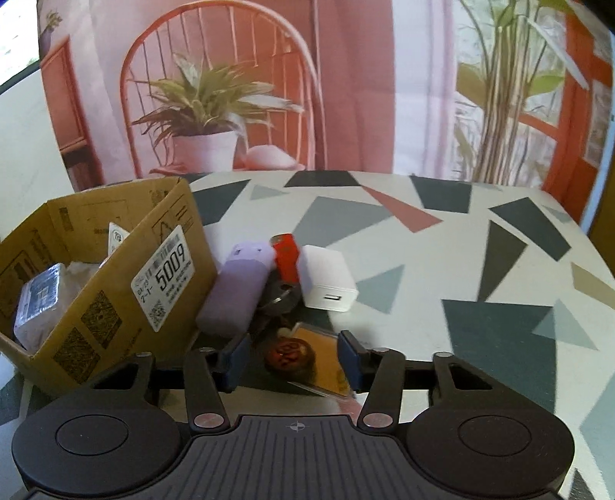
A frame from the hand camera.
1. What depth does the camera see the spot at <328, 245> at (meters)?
0.290
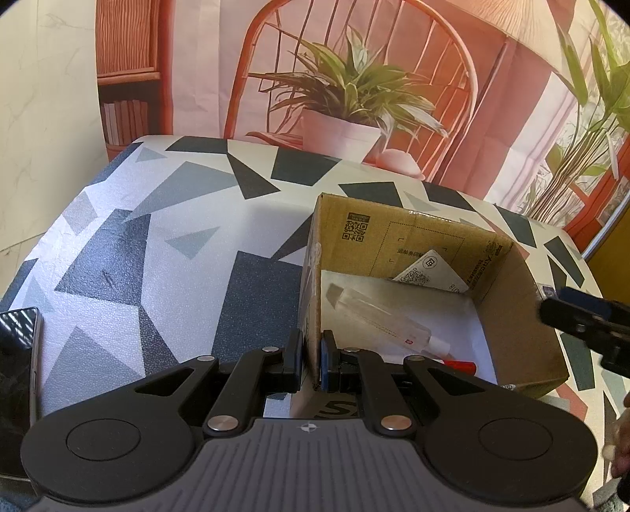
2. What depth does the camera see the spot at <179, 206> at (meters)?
0.349
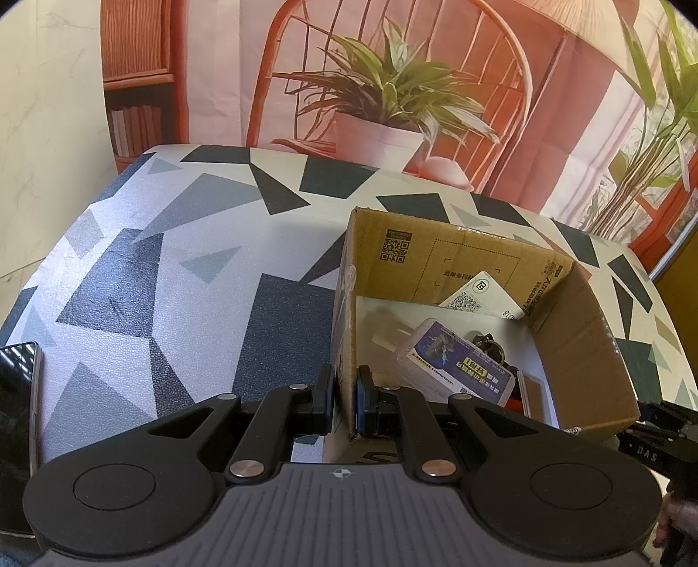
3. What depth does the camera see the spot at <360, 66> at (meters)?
0.390
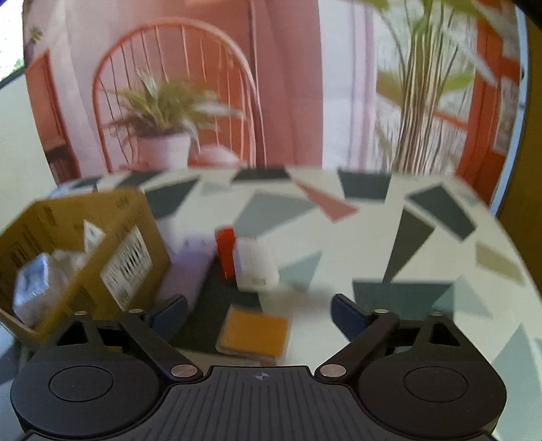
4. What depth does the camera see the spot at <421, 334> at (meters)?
0.066
